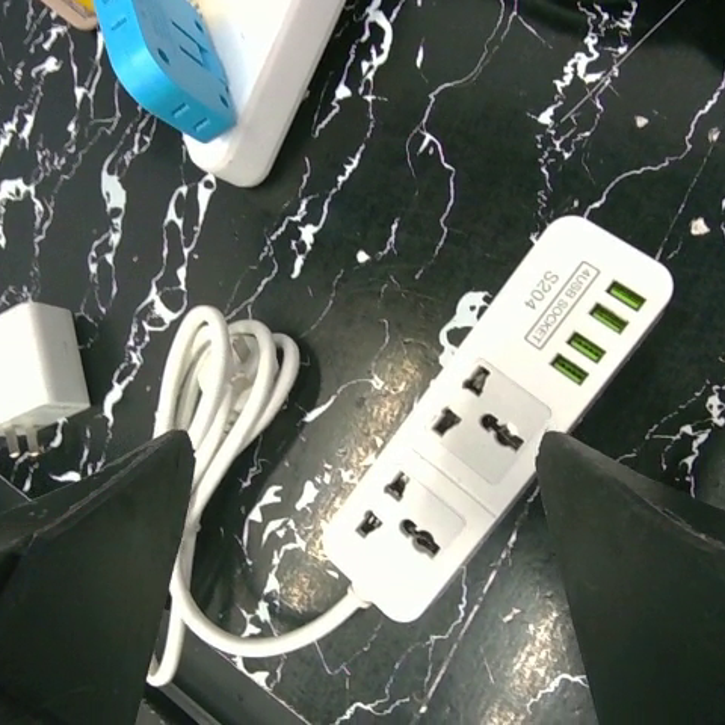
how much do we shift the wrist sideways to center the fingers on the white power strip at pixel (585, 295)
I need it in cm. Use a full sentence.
Lining my fingers up with the white power strip at pixel (585, 295) takes a sideways move of 7.6 cm right.
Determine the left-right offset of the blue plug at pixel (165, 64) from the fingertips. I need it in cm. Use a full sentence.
The left/right gap between the gripper fingers and the blue plug at pixel (165, 64) measures 7.1 cm left.
